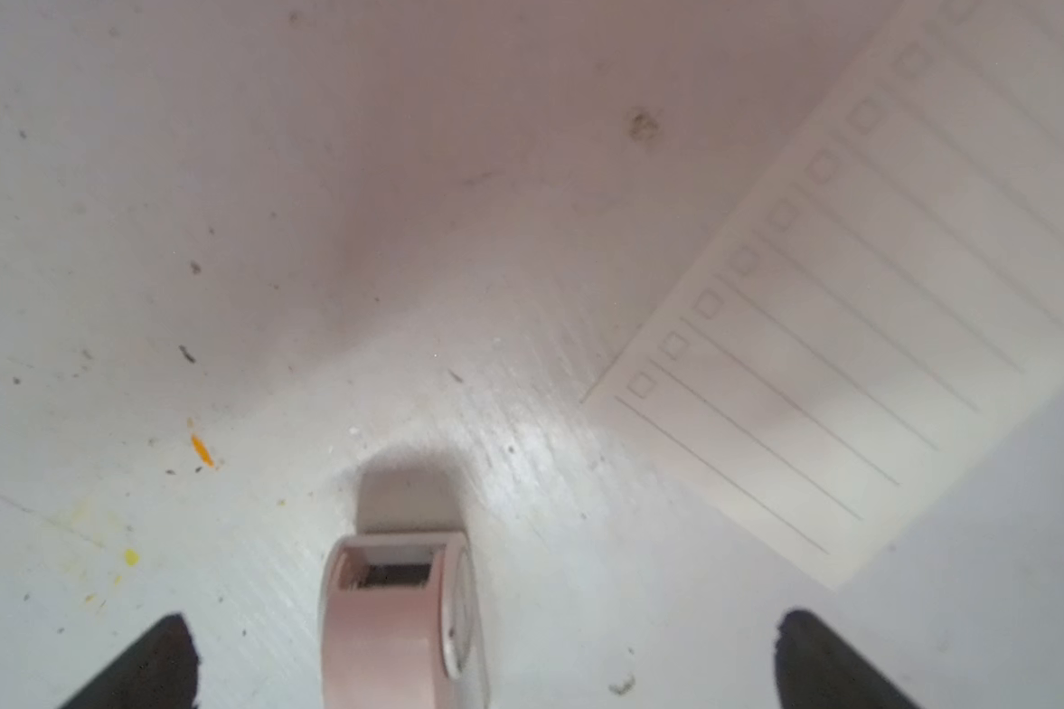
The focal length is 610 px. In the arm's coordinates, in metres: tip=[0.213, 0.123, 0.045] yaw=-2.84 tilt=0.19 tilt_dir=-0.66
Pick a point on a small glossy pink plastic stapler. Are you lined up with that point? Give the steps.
Small glossy pink plastic stapler: at (394, 699)
Where the gripper would land: (516, 479)
Gap right in the image ≈ -0.022 m
Gap up in the image ≈ -0.030 m
Image right, in the arm's axes = (cos(yaw), sin(yaw)) = (cos(-2.84), sin(-2.84)) = (-0.955, -0.297)
Image up, in the arm's axes = (-sin(yaw), cos(yaw)) = (0.297, -0.955)
Move = gap right × image right + gap up × image up = -0.022 × (-0.955, -0.297) + (-0.030) × (0.297, -0.955) = (0.012, 0.035) m
Goal = tip + move = (0.213, 0.123) + (0.012, 0.035) = (0.225, 0.158) m
Length of the move = √(0.012² + 0.035²) = 0.037 m
Lined up (within 0.02 m)? 0.037 ≥ 0.02, so no
